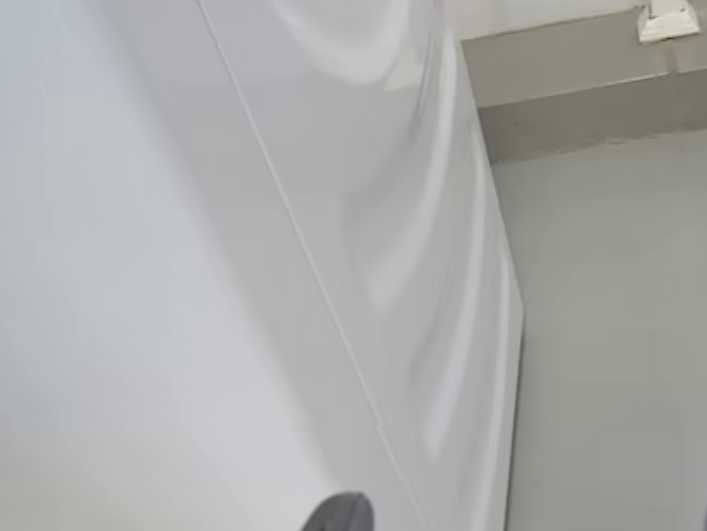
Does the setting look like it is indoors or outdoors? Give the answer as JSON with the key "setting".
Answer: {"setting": "indoors"}
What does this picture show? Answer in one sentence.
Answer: A close view of a large, glossy white surface with a thin seam and curved, wavy highlights, beside a plain grey area with a darker beige-grey band and a small white object at the top right.
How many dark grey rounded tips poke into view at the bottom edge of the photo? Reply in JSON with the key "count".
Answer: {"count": 1}
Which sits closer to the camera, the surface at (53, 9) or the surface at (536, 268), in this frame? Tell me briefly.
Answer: The surface at (53, 9) is the nearer one.
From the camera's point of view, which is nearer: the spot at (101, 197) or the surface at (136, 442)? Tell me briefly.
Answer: The spot at (101, 197) sits closer.
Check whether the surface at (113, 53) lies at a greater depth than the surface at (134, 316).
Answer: Nope
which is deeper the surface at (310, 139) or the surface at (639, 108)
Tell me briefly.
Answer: My answer is the surface at (639, 108).
